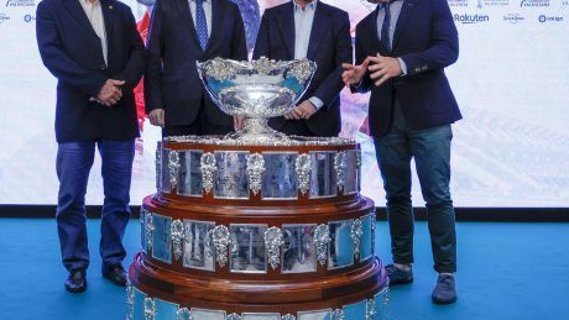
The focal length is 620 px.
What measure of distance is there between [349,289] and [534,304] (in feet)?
3.75

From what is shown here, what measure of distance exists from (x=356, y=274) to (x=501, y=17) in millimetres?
3446

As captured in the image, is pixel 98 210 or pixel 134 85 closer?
pixel 134 85

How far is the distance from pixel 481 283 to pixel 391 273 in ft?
1.40

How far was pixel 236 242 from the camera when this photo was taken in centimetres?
177

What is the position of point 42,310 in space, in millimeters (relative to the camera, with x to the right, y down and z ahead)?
(-947, 591, 2402)

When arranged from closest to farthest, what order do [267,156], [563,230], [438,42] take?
[267,156], [438,42], [563,230]

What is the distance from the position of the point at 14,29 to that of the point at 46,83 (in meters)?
0.49

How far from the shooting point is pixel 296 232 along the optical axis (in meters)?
1.79

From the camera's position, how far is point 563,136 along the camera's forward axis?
15.7 ft

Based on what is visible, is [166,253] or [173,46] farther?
[173,46]

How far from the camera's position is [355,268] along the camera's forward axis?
1.94 m

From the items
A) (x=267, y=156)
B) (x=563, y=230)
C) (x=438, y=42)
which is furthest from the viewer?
(x=563, y=230)

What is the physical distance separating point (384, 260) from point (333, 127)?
94 centimetres

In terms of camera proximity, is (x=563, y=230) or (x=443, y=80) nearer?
(x=443, y=80)

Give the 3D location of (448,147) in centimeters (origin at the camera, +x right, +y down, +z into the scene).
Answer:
(68, -5, 264)

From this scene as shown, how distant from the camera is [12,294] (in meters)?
2.62

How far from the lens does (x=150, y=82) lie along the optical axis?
112 inches

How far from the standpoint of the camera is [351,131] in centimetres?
479

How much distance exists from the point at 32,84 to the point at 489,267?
11.3ft

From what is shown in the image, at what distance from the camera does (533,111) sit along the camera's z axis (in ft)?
15.7

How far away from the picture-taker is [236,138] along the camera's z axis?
6.18 ft

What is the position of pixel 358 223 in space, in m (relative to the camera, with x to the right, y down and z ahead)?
(0.23, 0.19, 1.94)
